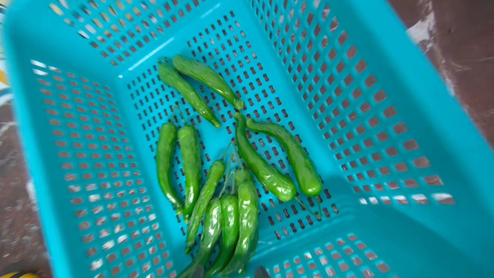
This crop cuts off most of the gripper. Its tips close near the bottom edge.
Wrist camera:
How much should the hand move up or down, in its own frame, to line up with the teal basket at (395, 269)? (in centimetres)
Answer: 2.4 centimetres down.
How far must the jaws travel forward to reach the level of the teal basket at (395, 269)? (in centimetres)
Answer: 2.2 centimetres.
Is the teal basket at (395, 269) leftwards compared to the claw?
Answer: No.
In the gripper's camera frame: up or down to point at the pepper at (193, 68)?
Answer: Up.
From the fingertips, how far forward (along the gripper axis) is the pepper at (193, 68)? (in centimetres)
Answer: 17.3 centimetres.
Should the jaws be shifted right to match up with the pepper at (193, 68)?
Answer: No.
